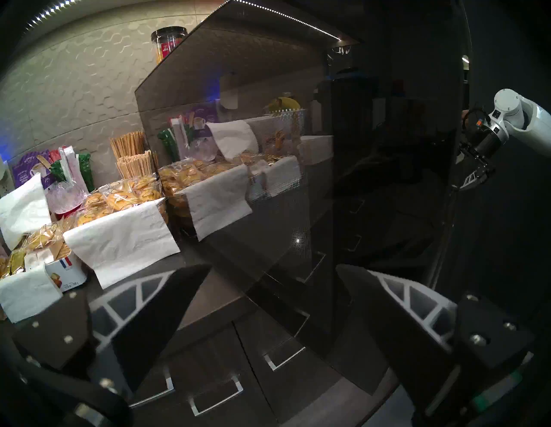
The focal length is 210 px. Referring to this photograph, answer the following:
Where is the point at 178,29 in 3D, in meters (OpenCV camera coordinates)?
(-0.240, -0.463, 0.441)

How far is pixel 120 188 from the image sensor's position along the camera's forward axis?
0.421m

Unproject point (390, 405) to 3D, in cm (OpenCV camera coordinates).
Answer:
(45.2, 74.4, 63.4)

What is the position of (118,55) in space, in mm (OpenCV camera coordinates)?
(-476, -481, 509)

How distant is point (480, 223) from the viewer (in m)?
0.721

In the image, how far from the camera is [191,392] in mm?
323

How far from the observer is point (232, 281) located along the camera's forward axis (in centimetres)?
32.8

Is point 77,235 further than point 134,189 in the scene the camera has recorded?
No

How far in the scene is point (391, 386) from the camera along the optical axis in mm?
755

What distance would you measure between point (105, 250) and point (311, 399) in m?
0.859

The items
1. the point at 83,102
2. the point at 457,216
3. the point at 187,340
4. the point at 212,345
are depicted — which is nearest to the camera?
the point at 187,340

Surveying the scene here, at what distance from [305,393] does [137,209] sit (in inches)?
29.81

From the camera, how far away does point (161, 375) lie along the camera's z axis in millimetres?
276

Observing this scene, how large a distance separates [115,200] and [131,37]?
1.813 ft

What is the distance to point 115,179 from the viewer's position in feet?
2.074

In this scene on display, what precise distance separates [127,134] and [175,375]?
0.639 meters

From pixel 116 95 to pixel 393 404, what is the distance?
4.776 ft

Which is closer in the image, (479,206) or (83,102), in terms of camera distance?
(83,102)

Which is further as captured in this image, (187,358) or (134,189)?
(134,189)

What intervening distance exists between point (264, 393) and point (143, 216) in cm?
49.9

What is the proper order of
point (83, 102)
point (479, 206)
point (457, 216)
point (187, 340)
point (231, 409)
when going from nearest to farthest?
point (187, 340)
point (231, 409)
point (83, 102)
point (479, 206)
point (457, 216)

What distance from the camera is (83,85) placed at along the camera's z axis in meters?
0.481

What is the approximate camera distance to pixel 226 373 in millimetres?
354
